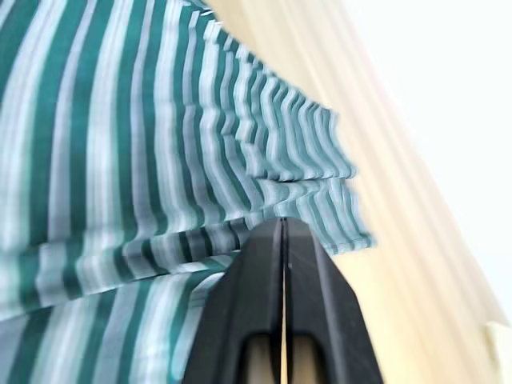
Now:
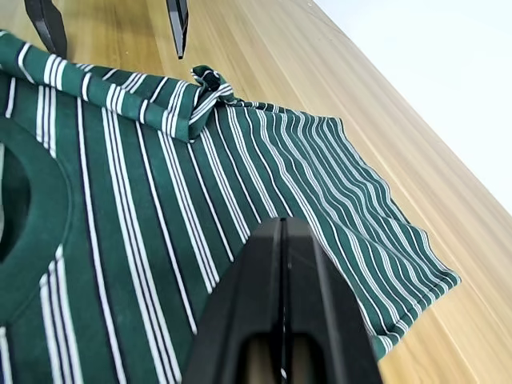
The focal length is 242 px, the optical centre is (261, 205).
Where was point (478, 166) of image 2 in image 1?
[427, 148]
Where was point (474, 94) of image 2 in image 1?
[441, 74]
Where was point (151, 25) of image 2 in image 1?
out of view
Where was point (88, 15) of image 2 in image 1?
out of view
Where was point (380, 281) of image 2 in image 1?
hidden
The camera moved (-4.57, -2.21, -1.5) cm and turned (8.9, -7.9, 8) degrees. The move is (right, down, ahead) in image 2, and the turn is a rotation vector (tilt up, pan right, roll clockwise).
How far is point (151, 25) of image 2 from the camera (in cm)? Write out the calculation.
Same point in image 1: out of view, so can't triangulate
Depth by eye ~ 30.0 cm
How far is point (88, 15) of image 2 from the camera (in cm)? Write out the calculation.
Same point in image 1: out of view, so can't triangulate
Depth by eye ~ 25.7 cm
